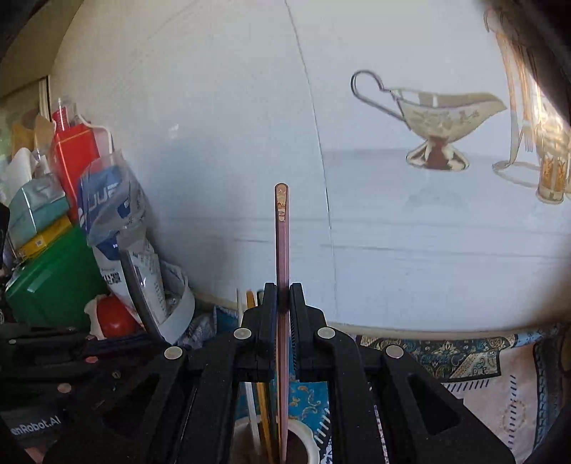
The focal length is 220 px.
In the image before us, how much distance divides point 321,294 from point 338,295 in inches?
0.85

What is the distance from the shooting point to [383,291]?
0.732 ft

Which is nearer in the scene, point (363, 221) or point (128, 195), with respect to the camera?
point (363, 221)

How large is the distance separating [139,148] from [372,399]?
36.3cm

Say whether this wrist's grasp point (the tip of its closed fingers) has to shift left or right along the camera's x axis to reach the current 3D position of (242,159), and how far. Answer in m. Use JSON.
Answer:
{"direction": "left", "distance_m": 0.037}

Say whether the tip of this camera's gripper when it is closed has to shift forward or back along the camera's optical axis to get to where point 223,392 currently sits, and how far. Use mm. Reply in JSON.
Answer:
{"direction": "back", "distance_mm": 78}

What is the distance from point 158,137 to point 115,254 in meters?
0.15

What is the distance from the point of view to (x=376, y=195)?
0.17 m

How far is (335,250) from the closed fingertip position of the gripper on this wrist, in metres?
0.11

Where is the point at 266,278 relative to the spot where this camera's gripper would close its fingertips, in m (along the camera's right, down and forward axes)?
(-0.018, 0.020, 0.162)

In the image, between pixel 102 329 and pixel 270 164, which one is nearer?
pixel 270 164

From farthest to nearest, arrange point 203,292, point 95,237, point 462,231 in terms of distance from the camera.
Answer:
point 203,292 → point 95,237 → point 462,231

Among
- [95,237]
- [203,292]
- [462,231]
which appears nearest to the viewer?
[462,231]

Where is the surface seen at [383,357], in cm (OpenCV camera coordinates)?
(3.7, 4.3, 6.3)

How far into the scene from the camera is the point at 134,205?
0.25m

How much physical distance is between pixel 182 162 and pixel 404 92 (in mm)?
247

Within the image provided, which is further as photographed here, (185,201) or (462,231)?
(185,201)

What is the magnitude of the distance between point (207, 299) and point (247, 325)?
326 mm

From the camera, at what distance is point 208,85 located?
0.17 metres

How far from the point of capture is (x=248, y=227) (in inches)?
10.05

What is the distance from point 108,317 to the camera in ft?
0.81

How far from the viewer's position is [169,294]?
12.80 inches

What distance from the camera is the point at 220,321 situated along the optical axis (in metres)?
0.36

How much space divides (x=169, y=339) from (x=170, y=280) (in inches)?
3.95

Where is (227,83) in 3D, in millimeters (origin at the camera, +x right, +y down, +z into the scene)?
(-49, -143, 168)

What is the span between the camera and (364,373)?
0.184ft

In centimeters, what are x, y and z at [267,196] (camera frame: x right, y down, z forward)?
(-1.2, -4.0, 22.2)
